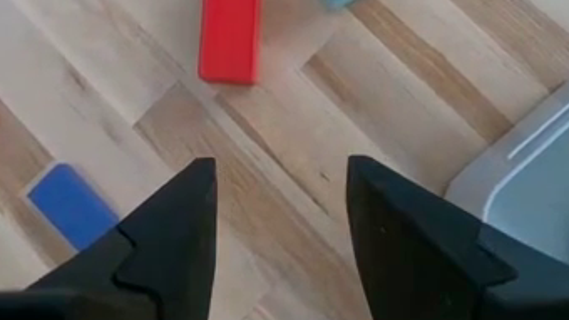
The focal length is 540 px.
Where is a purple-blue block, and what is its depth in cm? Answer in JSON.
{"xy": [64, 198], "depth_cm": 29.6}
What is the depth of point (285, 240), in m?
0.298
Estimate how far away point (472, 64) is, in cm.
30.3
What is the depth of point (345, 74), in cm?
30.7
